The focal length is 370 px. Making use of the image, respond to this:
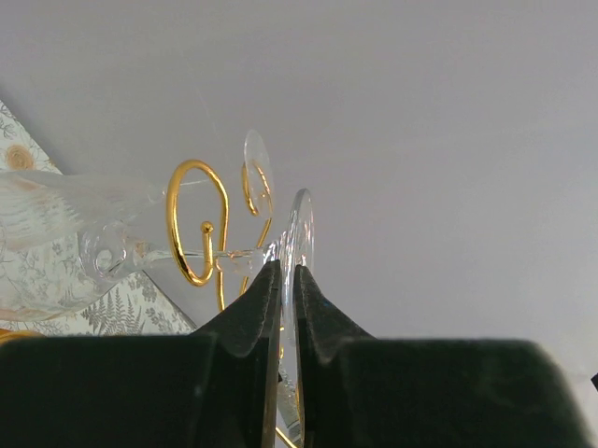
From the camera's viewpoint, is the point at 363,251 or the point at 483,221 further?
the point at 363,251

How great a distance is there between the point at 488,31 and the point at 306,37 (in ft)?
0.638

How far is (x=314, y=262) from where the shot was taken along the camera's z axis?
0.690 m

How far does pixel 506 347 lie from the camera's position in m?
0.033

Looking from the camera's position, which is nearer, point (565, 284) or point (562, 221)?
point (562, 221)

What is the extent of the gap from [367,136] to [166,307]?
52.4 centimetres

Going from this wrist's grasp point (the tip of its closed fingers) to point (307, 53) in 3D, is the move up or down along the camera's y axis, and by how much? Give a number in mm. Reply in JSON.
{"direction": "up", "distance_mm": 212}

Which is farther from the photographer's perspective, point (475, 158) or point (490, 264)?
point (490, 264)

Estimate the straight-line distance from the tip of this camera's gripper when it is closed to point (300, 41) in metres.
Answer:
0.331

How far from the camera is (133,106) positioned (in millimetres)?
457

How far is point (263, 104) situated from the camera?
0.452 metres

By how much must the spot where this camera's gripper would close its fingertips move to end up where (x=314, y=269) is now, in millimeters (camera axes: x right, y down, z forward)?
(45, 62, 557)

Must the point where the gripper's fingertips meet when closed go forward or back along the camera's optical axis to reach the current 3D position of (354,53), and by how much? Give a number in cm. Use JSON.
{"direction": "forward", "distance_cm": 25.6}

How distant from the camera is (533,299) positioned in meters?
0.767

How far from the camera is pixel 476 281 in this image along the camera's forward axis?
722mm

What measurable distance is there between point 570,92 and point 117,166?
0.598 meters

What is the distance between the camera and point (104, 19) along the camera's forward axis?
0.381m

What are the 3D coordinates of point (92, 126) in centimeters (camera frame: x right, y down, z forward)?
(-26.2, -13.3, 47.7)

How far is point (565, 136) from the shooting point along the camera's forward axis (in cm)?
47.7

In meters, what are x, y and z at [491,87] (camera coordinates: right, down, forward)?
(0.237, -0.167, 0.432)

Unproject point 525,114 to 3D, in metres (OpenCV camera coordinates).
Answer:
(0.295, -0.143, 0.456)

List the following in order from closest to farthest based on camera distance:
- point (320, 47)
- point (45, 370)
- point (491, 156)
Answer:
1. point (45, 370)
2. point (320, 47)
3. point (491, 156)

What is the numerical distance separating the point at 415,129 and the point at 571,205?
11.98 inches

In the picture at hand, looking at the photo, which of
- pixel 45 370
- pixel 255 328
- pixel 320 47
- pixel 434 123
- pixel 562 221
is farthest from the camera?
pixel 562 221

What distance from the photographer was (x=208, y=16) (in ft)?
1.242

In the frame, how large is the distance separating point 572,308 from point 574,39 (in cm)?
63.4

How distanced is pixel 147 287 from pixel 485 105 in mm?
622
